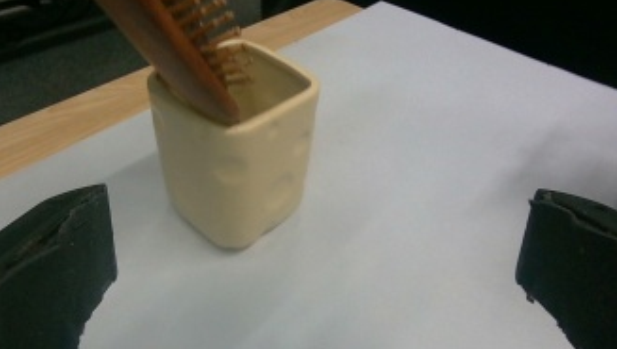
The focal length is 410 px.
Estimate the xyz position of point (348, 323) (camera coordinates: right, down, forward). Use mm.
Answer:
(25, 94, 259)

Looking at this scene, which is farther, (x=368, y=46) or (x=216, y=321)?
(x=368, y=46)

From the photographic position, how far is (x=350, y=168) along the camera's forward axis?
36.3 cm

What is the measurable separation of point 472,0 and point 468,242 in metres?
1.04

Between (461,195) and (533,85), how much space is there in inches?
9.05

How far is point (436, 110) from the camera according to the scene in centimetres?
44.2

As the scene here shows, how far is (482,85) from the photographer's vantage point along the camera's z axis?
0.49 m

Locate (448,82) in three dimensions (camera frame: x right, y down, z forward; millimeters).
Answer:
(159, -106, 485)

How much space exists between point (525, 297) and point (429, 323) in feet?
0.25

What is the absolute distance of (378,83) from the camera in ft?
1.54

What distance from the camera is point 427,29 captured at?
1.897ft

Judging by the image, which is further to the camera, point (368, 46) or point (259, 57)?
point (368, 46)

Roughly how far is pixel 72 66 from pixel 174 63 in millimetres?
1605

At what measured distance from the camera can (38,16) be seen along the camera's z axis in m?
1.74

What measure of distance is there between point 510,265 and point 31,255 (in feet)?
1.04

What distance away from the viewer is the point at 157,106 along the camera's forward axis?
0.23 meters

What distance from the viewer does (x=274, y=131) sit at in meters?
0.23

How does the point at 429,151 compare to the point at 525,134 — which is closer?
the point at 429,151

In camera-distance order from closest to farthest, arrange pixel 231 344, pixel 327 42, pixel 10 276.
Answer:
1. pixel 10 276
2. pixel 231 344
3. pixel 327 42

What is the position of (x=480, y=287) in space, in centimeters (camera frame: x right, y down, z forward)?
(11.8, 7.9, 29.1)

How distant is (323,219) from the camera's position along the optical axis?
12.53 inches

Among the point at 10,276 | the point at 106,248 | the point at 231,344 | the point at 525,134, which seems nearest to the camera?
the point at 10,276

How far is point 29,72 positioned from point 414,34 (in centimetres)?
147.2
